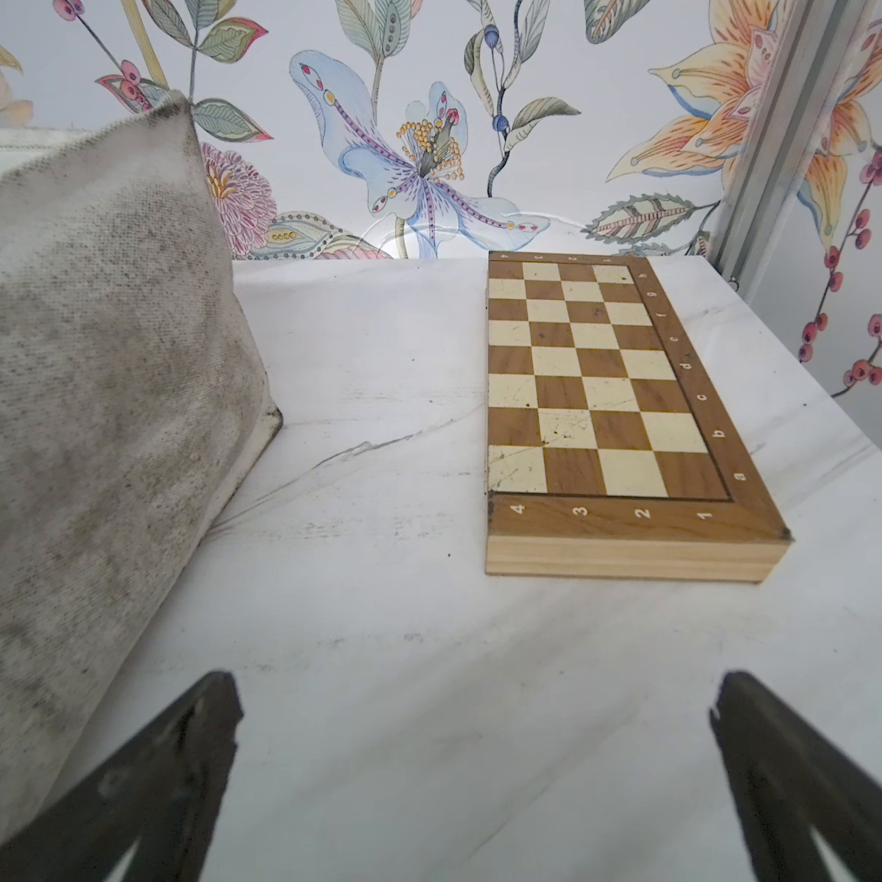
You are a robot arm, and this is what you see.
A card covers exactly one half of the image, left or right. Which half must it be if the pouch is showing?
right

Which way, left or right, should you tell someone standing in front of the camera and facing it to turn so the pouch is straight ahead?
right

